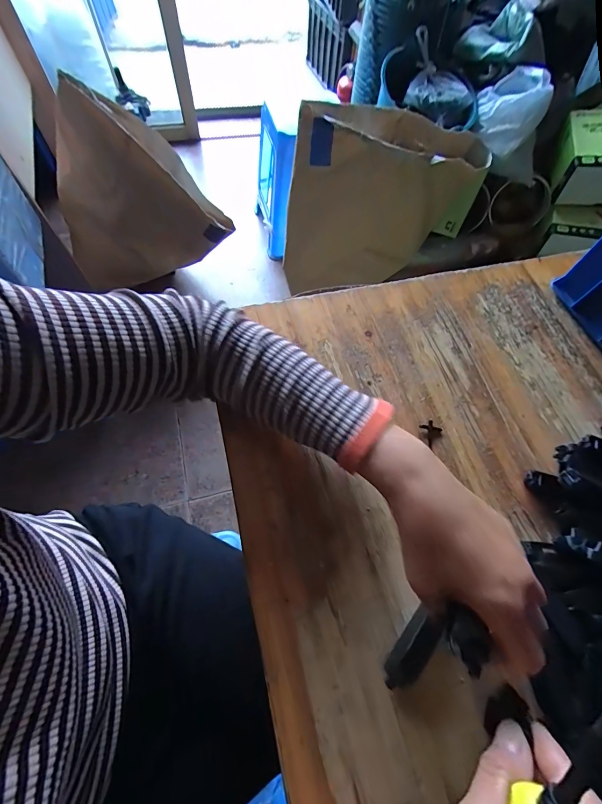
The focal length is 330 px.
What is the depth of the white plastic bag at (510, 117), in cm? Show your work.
Edges: (478, 134), (551, 83)
True span ~ 24.6 cm
Span in the image = sqrt((551 - 478)**2 + (134 - 83)**2) = 89 px
Distance from the camera = focal length * true span / span in the image = 330 * 24.6 / 89 = 91.2 cm
